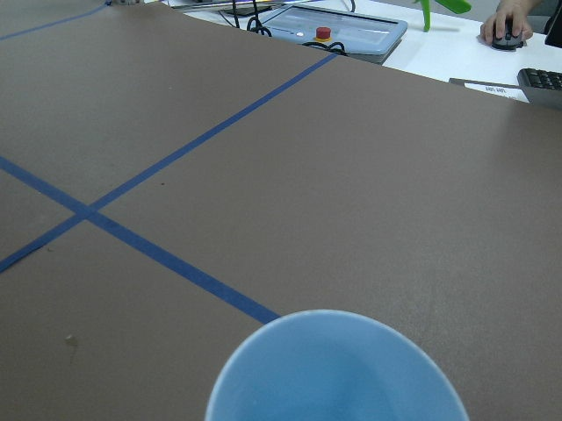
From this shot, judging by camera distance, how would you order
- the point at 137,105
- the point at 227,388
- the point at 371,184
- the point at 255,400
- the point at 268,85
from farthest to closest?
1. the point at 268,85
2. the point at 137,105
3. the point at 371,184
4. the point at 255,400
5. the point at 227,388

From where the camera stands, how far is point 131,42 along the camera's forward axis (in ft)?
1.840

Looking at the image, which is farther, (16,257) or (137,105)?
(137,105)

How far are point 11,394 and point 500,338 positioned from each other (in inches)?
10.38

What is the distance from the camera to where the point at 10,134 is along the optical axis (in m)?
0.378

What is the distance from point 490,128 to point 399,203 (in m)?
0.174

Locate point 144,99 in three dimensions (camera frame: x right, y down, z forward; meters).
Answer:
(-0.147, -0.118, 0.437)

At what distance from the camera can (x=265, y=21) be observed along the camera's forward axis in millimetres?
865

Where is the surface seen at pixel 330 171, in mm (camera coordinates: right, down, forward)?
(43, -32, 350)

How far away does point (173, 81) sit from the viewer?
474 mm

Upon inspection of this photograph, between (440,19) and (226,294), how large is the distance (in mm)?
1004

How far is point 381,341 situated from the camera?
0.143 meters

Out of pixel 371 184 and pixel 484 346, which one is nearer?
pixel 484 346

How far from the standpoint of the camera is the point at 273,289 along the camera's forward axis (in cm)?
25.4

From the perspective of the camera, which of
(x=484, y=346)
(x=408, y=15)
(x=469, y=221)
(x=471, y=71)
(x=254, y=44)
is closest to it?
(x=484, y=346)

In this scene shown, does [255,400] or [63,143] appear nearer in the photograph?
[255,400]

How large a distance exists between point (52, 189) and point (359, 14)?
81.6 cm

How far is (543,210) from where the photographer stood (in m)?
0.321

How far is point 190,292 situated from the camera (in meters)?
0.250

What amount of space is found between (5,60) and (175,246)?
16.23 inches

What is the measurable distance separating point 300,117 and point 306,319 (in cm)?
30.7

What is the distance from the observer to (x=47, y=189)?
0.320 meters

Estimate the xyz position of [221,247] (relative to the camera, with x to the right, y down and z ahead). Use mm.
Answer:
(-41, 27, 279)
